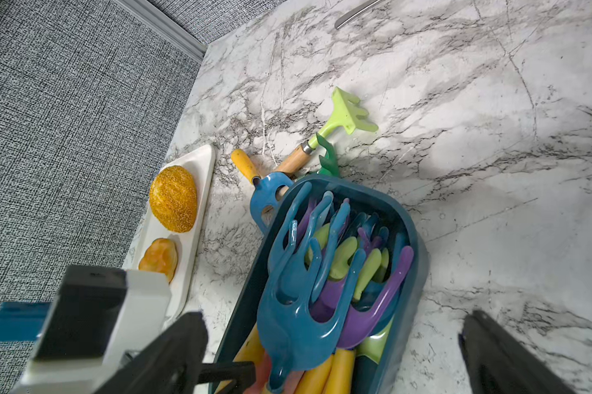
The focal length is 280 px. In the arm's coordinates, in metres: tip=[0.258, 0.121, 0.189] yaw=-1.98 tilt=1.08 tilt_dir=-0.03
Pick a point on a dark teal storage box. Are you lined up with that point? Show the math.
Dark teal storage box: pixel (383, 374)
Where the gripper would land if it went straight down: (459, 333)
Error right in the picture ≈ -0.041 m
Error up in the picture ≈ -0.024 m
Picture right, in the arm's axes = (cos(yaw), sin(yaw)) = (cos(-1.98), sin(-1.98)) = (-0.398, -0.917)
Picture up, in the arm's axes = (-sin(yaw), cos(yaw)) = (0.917, -0.398)
Move = error right × picture right + error up × picture up = -0.041 × (-0.398, -0.917) + (-0.024) × (0.917, -0.398) = (-0.006, 0.047) m
New position = tip + move = (0.258, 0.121) + (-0.006, 0.047) = (0.252, 0.168) m
Length of the move = √((-0.006)² + 0.047²) = 0.047 m
Lined up (within 0.02 m)? 0.047 ≥ 0.02, so no
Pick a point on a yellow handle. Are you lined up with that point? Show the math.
Yellow handle: pixel (240, 158)
Where the gripper would land if it went straight down: (459, 333)
Error right in the picture ≈ -0.297 m
Error up in the picture ≈ 0.238 m
Picture right, in the arm's axes = (cos(yaw), sin(yaw)) = (cos(-1.98), sin(-1.98)) = (-0.398, -0.917)
Picture up, in the arm's axes = (-sin(yaw), cos(yaw)) = (0.917, -0.398)
Move = error right × picture right + error up × picture up = -0.297 × (-0.398, -0.917) + 0.238 × (0.917, -0.398) = (0.336, 0.178) m
New position = tip + move = (0.258, 0.121) + (0.336, 0.178) = (0.594, 0.299) m
Length of the move = √(0.336² + 0.178²) = 0.380 m
Lined up (within 0.02 m)? 0.380 ≥ 0.02, so no
